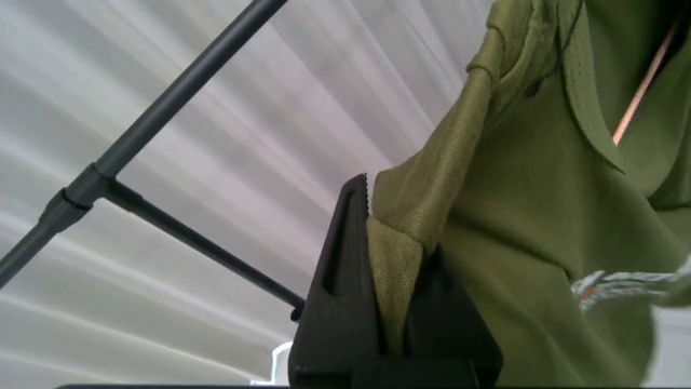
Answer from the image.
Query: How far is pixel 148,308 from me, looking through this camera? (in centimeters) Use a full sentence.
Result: The distance between the lens and pixel 148,308 is 115.8cm.
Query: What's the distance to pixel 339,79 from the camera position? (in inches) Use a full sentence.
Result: Along the camera's viewing axis, pixel 339,79 is 43.0in out.
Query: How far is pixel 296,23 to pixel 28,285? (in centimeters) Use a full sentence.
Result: The distance of pixel 296,23 from pixel 28,285 is about 103.5cm.
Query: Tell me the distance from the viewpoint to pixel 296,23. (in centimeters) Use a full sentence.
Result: The z-distance from the camera to pixel 296,23 is 97.0cm.
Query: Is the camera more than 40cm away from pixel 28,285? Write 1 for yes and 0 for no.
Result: 1
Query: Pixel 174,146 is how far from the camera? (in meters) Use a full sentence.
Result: The camera sees pixel 174,146 at a depth of 0.981m.
